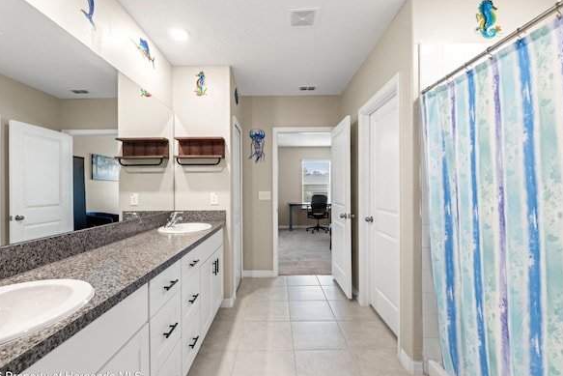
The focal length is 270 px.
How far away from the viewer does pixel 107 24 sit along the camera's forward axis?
1.67 meters

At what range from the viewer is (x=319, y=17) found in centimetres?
197

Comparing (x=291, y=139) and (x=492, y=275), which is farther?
(x=291, y=139)

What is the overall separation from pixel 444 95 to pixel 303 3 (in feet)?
3.64

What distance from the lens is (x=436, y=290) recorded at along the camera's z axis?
1.59 m

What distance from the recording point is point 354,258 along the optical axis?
308cm

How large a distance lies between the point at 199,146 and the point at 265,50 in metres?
1.09

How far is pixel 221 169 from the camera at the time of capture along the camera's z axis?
2.66 m

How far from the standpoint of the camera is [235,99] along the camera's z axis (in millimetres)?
3009

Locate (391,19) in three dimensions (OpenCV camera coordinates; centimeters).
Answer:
(82, -125, 201)

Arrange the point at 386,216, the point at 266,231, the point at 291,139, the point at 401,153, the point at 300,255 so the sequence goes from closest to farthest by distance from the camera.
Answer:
1. the point at 401,153
2. the point at 386,216
3. the point at 266,231
4. the point at 300,255
5. the point at 291,139

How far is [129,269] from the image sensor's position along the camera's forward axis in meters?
1.14

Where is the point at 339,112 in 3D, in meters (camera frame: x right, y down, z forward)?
(0.77, -1.01, 3.60)

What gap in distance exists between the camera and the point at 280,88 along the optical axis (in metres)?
3.32

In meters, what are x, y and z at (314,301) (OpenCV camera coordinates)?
(0.34, 1.20, 2.82)

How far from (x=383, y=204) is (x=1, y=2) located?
8.43ft

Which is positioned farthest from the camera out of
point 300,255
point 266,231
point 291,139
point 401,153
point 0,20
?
point 291,139

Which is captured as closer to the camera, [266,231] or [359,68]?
[359,68]

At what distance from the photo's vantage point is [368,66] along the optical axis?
2537mm

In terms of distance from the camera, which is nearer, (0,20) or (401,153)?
(0,20)

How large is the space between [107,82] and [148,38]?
778 millimetres

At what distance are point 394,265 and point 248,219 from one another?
1.94m

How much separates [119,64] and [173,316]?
1666 millimetres
